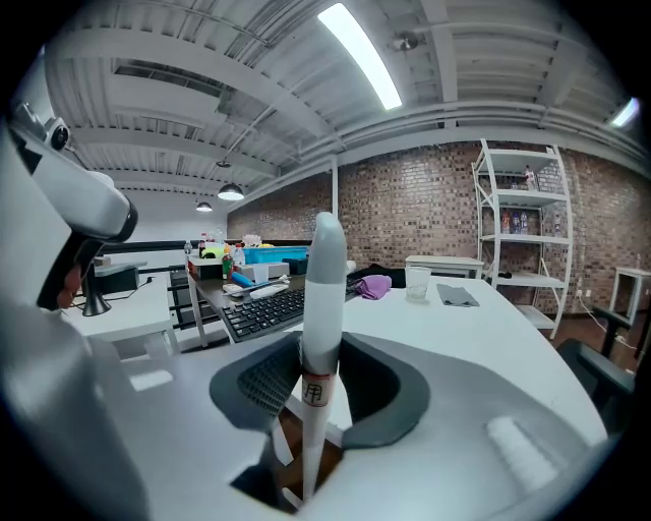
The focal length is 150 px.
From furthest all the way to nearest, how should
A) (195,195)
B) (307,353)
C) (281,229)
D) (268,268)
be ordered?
(195,195) → (281,229) → (268,268) → (307,353)

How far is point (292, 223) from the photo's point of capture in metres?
3.259

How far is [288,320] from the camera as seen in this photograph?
276mm

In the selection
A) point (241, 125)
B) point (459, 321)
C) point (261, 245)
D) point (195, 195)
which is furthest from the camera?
point (195, 195)

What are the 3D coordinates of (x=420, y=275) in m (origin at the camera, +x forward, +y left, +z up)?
(0.362, -0.252, -0.047)

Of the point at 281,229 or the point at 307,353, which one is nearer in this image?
the point at 307,353

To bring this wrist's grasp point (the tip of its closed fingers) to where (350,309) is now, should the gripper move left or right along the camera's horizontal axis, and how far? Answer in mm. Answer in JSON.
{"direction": "right", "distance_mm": 69}

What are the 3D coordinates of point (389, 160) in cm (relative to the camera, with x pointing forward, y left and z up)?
(201.3, -98.5, 148.4)

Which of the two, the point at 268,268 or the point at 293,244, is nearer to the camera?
the point at 268,268

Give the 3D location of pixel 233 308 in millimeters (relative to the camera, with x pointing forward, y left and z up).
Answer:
(288, 193, -109)

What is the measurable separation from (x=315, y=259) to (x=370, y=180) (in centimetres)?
254.5

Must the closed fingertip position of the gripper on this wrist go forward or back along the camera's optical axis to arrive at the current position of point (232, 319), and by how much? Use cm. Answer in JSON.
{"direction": "forward", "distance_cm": 14.2}

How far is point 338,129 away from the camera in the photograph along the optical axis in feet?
7.179

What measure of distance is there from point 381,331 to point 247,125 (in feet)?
9.465

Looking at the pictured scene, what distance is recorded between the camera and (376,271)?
739mm

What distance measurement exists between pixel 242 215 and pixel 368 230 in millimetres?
4207

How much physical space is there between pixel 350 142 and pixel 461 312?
2.664 meters

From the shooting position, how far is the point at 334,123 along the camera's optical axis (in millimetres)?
2046

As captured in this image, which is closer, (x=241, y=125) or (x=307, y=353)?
(x=307, y=353)

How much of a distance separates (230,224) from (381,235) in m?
5.442

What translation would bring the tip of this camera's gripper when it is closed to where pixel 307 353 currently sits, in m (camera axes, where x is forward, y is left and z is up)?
(-0.022, 0.003, -0.006)

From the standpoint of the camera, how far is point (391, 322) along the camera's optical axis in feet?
0.932

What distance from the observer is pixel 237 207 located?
4.703m

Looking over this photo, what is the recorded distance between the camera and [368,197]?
2251 mm

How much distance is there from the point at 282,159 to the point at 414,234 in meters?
3.128

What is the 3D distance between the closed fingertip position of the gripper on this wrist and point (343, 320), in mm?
220

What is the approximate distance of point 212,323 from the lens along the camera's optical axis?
1385mm
